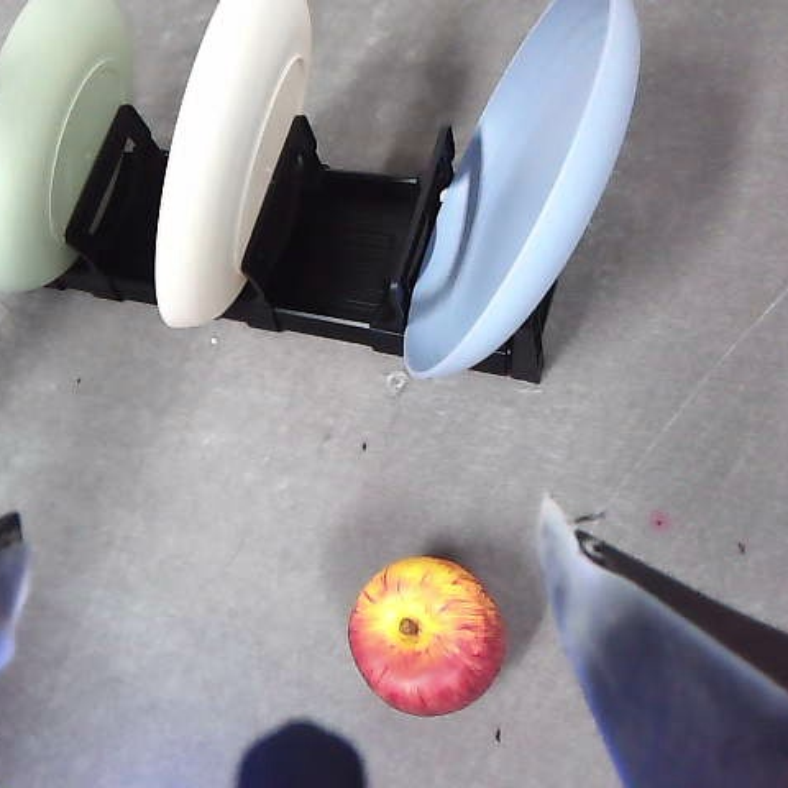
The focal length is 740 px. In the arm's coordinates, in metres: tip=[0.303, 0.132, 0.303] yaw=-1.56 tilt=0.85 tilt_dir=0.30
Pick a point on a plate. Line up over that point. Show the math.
Plate: pixel (64, 64)
Where the gripper would land: (456, 667)
Gap right in the image ≈ -0.170 m
Gap up in the image ≈ 0.302 m
Image right, in the arm's axes = (cos(yaw), sin(yaw)) = (cos(-1.56), sin(-1.56)) = (0.011, -1.000)
Image up, in the arm's axes = (-sin(yaw), cos(yaw)) = (1.000, 0.011)
Move = gap right * image right + gap up * image up = -0.170 * (0.011, -1.000) + 0.302 * (1.000, 0.011) = (0.300, 0.173) m
Goal = tip + move = (0.303, 0.132) + (0.300, 0.173) = (0.603, 0.305) m
Length of the move = sqrt(0.300^2 + 0.173^2) = 0.346 m
Lined up to begin with (within 0.02 m)? 0.346 >= 0.02, so no
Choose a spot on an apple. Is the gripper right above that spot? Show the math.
Apple: pixel (411, 664)
Where the gripper would land: (456, 667)
Gap right in the image ≈ 0.027 m, after correcting for the viewing angle (in raw pixels, the point is left of the landing spot)
Gap up in the image ≈ -0.025 m
Image right, in the arm's axes = (cos(yaw), sin(yaw)) = (cos(-1.56), sin(-1.56)) = (0.011, -1.000)
Image up, in the arm's axes = (-sin(yaw), cos(yaw)) = (1.000, 0.011)
Move = gap right * image right + gap up * image up = 0.027 * (0.011, -1.000) + (-0.025) * (1.000, 0.011) = (-0.025, -0.027) m
Goal = tip + move = (0.303, 0.132) + (-0.025, -0.027) = (0.278, 0.105) m
Length of the move = sqrt((-0.025)^2 + (-0.027)^2) = 0.037 m
Lined up (within 0.02 m)? 0.037 >= 0.02, so no
